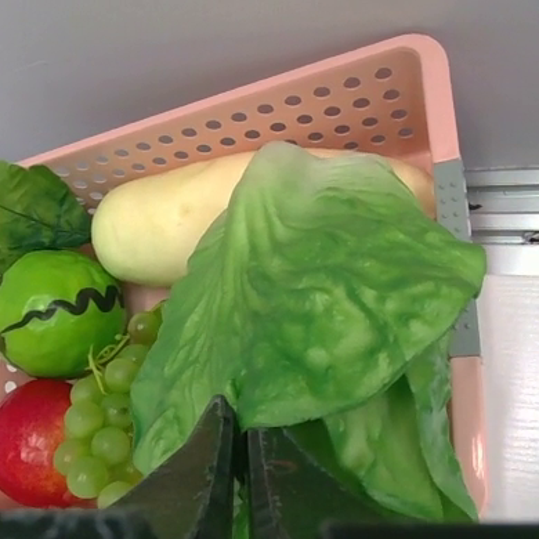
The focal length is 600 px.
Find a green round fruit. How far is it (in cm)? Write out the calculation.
Location: (54, 311)
Opposite edges: (8, 363), (98, 264)
Span in pixels = √((98 - 8)² + (363 - 264)²) = 134 px
Physical span ≈ 7.6 cm
Distance = focal length × physical span / span in pixels = 600 × 7.6 / 134 = 34.0 cm
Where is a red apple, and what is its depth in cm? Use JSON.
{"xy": [22, 442], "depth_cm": 32.0}
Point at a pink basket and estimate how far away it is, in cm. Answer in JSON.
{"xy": [310, 111], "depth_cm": 28.8}
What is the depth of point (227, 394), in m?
0.136
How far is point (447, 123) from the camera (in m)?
0.236
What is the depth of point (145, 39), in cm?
28.4
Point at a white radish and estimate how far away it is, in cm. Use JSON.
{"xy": [165, 228], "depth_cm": 31.4}
